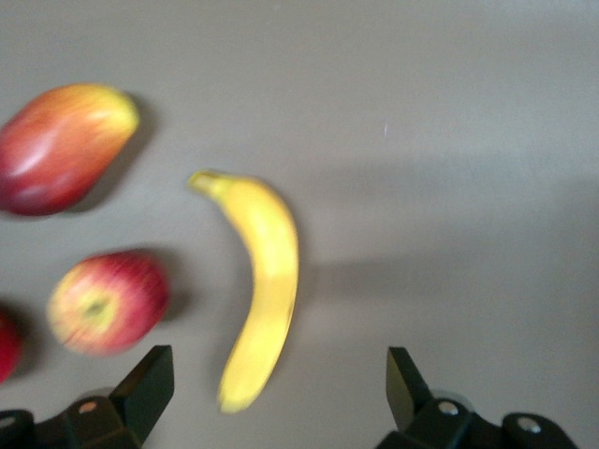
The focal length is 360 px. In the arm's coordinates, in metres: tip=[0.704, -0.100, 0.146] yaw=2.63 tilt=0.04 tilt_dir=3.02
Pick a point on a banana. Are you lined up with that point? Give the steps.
Banana: pixel (264, 281)
Where the gripper would land: (283, 301)
Offset right in the picture ≈ -0.013 m
Offset up in the picture ≈ 0.015 m
Picture right, in the arm's axes = (cos(yaw), sin(yaw)) = (cos(2.63), sin(2.63)) = (-0.872, 0.490)
Picture up, in the arm's axes = (-sin(yaw), cos(yaw)) = (-0.490, -0.872)
Move = offset right · picture right + offset up · picture up = -0.013 · (-0.872, 0.490) + 0.015 · (-0.490, -0.872) = (0.004, -0.019) m
Target = tip + move = (0.704, -0.100) + (0.004, -0.019) = (0.708, -0.119) m
Distance to move = √(0.004² + (-0.019)²) = 0.019 m
Lined up (within 0.02 m)? 0.019 < 0.02, so yes
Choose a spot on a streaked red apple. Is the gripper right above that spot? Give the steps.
Streaked red apple: pixel (109, 302)
Where the gripper would land: (283, 301)
Offset right in the picture ≈ -0.115 m
Offset up in the picture ≈ 0.010 m
Picture right, in the arm's axes = (cos(yaw), sin(yaw)) = (cos(2.63), sin(2.63)) = (-0.872, 0.490)
Picture up, in the arm's axes = (-sin(yaw), cos(yaw)) = (-0.490, -0.872)
Move = offset right · picture right + offset up · picture up = -0.115 · (-0.872, 0.490) + 0.010 · (-0.490, -0.872) = (0.095, -0.065) m
Target = tip + move = (0.704, -0.100) + (0.095, -0.065) = (0.799, -0.165) m
Distance to move = √(0.095² + (-0.065)²) = 0.115 m
Lined up (within 0.02 m)? 0.115 ≥ 0.02, so no
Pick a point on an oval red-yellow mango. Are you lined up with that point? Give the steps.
Oval red-yellow mango: pixel (61, 145)
Where the gripper would land: (283, 301)
Offset right in the picture ≈ -0.143 m
Offset up in the picture ≈ 0.114 m
Picture right, in the arm's axes = (cos(yaw), sin(yaw)) = (cos(2.63), sin(2.63)) = (-0.872, 0.490)
Picture up, in the arm's axes = (-sin(yaw), cos(yaw)) = (-0.490, -0.872)
Move = offset right · picture right + offset up · picture up = -0.143 · (-0.872, 0.490) + 0.114 · (-0.490, -0.872) = (0.069, -0.169) m
Target = tip + move = (0.704, -0.100) + (0.069, -0.169) = (0.773, -0.269) m
Distance to move = √(0.069² + (-0.169)²) = 0.183 m
Lined up (within 0.02 m)? 0.183 ≥ 0.02, so no
